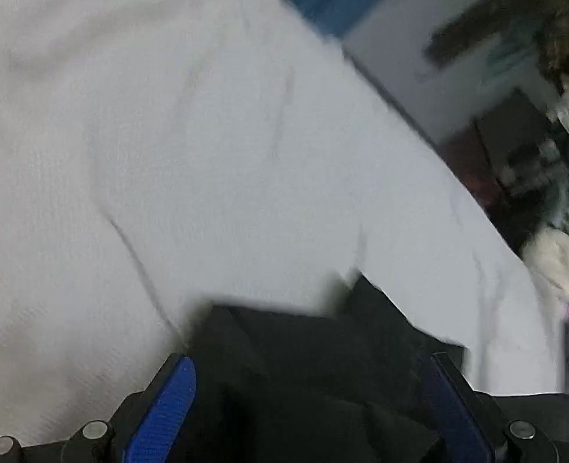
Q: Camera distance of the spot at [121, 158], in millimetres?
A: 325 mm
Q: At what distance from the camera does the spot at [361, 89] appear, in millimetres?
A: 719 mm
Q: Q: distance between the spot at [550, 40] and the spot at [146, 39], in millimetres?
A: 1163 mm
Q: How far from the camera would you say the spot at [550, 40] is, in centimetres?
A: 79.7 cm
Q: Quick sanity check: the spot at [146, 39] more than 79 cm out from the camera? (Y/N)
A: N
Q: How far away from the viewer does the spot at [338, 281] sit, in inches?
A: 17.1 in
